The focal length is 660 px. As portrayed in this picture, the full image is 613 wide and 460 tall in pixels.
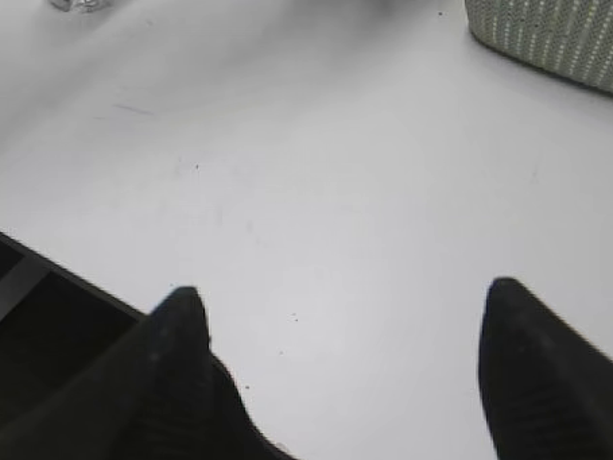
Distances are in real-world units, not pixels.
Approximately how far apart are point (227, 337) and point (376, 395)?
8.7 centimetres

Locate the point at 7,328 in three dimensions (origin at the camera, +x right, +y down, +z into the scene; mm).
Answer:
(-519, 169, 1216)

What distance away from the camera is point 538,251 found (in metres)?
0.391

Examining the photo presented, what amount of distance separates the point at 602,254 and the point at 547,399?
1.091 ft

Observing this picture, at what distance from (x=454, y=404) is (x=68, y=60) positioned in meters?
0.372

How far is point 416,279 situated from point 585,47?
0.207 meters

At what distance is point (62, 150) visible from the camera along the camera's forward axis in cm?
45.3

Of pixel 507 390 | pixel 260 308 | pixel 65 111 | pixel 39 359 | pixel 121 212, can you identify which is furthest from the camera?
pixel 39 359

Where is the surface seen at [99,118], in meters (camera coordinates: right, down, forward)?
(-0.144, -0.078, 0.470)

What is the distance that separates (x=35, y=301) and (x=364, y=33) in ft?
3.093

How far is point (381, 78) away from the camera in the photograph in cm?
48.4

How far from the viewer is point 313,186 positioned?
0.427 m

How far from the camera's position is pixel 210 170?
43.8cm

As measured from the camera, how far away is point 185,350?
0.345 ft

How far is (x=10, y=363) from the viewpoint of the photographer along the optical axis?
117.9 centimetres

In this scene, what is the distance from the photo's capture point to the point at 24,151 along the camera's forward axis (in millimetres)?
454

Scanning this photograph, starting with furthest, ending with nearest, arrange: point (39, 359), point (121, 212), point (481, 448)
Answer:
point (39, 359)
point (121, 212)
point (481, 448)

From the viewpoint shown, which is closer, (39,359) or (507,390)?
(507,390)

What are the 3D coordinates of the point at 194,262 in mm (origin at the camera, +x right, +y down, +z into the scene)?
(-66, 19, 398)

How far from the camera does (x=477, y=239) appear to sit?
1.306 feet

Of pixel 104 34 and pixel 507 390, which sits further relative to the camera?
pixel 104 34

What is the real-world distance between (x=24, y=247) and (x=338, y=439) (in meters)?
0.220

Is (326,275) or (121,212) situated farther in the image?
(121,212)
